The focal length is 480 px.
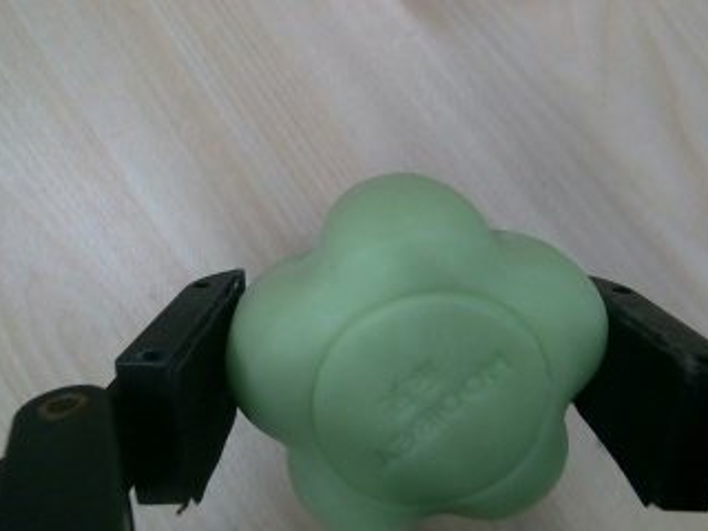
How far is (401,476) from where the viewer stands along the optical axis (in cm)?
6.9

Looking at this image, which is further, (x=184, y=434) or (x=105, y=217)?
(x=105, y=217)

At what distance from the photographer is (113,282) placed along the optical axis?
0.136 m

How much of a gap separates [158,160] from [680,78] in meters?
0.156

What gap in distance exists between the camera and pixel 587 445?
13.7 centimetres

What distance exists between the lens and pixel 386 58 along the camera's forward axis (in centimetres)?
14.1

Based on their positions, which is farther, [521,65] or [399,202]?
[521,65]

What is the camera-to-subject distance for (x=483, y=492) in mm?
70

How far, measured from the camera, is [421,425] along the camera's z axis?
0.067 m

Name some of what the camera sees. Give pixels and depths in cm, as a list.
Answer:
- green soap (419,355): 6.4 cm

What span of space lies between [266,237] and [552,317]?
3.49 inches

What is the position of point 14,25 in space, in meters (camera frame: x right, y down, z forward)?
(-0.098, -0.070, 0.138)

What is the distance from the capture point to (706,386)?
0.064 m

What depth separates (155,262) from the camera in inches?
5.37

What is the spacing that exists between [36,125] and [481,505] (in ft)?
0.489

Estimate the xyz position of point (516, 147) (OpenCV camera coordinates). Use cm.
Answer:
(4.8, -3.5, 14.0)

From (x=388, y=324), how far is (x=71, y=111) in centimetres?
12.5
